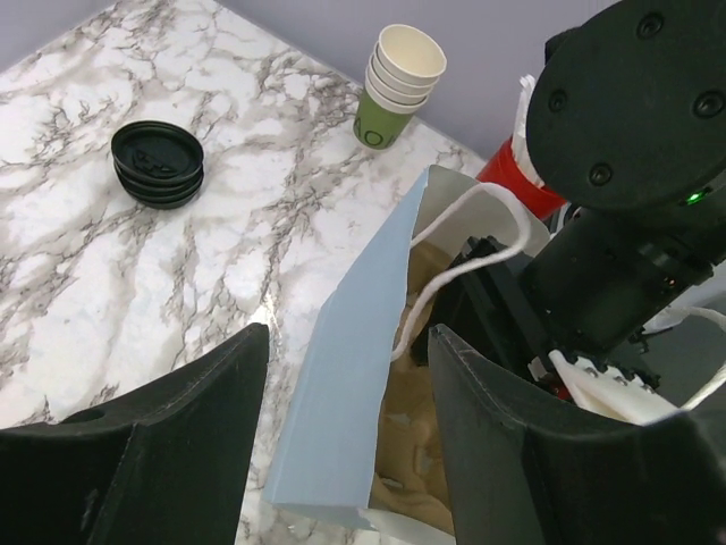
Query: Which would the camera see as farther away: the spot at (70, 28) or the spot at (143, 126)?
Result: The spot at (70, 28).
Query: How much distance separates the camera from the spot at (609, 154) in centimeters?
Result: Approx. 12.0cm.
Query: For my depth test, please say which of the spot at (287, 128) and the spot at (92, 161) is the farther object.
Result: The spot at (287, 128).
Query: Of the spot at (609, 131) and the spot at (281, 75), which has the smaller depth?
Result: The spot at (609, 131).
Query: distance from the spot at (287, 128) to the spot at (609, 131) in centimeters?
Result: Approx. 56.5cm.
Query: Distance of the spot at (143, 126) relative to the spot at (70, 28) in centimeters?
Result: Approx. 23.1cm.
